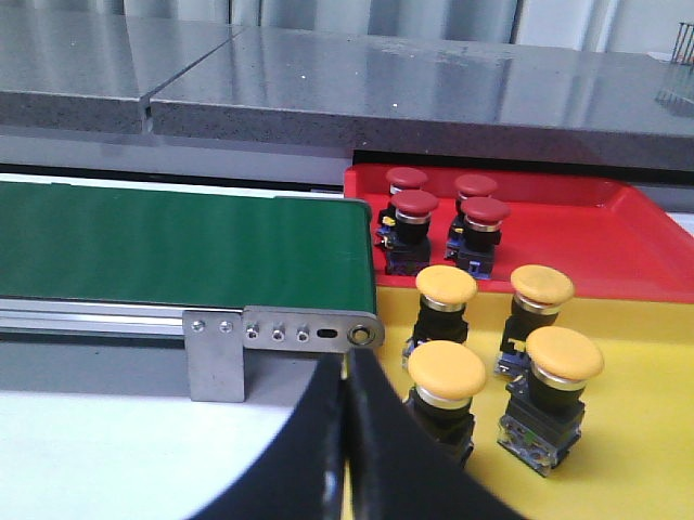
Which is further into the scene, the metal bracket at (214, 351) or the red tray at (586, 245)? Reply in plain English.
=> Of the metal bracket at (214, 351) and the red tray at (586, 245), the more remote from the camera is the red tray.
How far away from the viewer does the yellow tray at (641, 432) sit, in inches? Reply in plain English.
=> In this image, the depth of the yellow tray at (641, 432) is roughly 12.9 inches.
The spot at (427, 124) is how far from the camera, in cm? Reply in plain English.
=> The spot at (427, 124) is at a depth of 56.8 centimeters.
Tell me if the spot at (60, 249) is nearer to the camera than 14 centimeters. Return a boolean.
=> false
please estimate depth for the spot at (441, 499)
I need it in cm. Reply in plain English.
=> From where the picture was taken, the spot at (441, 499) is about 6.4 centimeters away.
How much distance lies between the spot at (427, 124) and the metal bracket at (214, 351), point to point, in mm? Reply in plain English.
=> The spot at (427, 124) and the metal bracket at (214, 351) are 361 millimeters apart.
